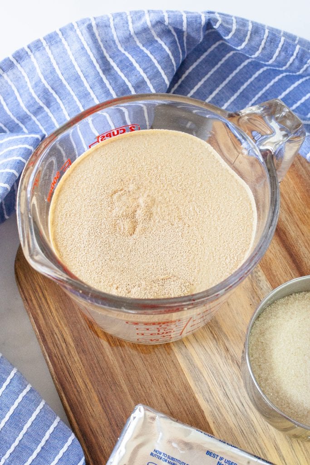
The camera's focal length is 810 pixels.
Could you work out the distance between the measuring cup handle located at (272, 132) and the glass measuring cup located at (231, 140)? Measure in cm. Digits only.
2.8
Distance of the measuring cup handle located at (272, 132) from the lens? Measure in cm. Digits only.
43.7
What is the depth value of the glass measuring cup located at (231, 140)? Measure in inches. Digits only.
18.0
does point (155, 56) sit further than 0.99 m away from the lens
No.
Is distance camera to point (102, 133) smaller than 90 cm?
Yes.
